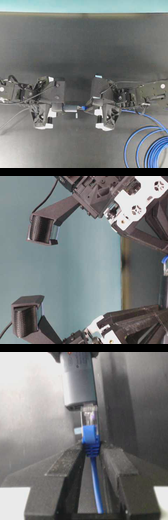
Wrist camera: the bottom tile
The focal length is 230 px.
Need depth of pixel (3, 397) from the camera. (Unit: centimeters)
24.7 centimetres
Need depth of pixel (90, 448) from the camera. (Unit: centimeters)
16.1 centimetres
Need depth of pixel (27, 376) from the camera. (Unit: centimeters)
24.5 centimetres
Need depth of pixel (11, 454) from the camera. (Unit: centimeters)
23.5 centimetres
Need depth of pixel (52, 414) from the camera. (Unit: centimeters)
23.4 centimetres
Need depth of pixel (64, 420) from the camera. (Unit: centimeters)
23.1 centimetres
